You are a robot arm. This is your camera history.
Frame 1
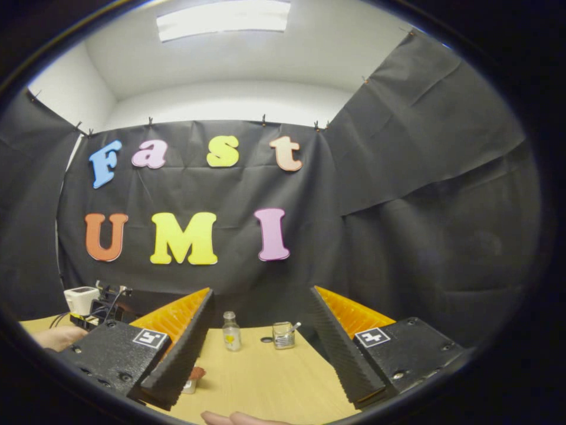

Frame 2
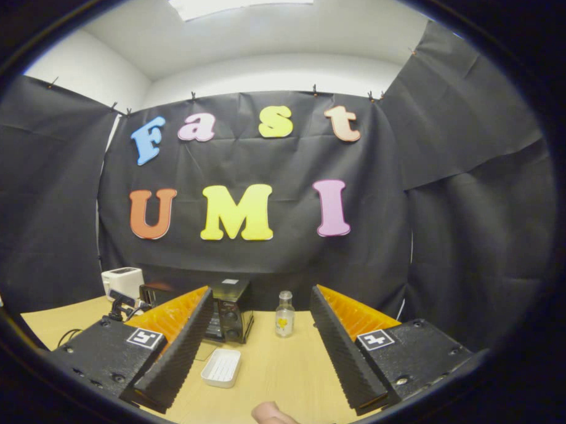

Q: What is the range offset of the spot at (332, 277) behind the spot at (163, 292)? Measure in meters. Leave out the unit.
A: 0.40
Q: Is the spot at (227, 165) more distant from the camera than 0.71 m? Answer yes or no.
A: Yes
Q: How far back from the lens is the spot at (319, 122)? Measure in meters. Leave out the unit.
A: 0.99
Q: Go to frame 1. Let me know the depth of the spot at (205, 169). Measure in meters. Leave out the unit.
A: 0.95
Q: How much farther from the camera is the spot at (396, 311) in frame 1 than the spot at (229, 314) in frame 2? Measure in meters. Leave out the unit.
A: 0.13
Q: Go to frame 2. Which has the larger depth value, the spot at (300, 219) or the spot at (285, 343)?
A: spot at (300, 219)
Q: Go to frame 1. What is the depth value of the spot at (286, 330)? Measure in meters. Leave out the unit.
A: 0.57
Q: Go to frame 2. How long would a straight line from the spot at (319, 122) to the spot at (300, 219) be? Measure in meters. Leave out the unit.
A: 0.62
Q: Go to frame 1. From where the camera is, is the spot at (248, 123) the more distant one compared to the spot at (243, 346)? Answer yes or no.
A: Yes
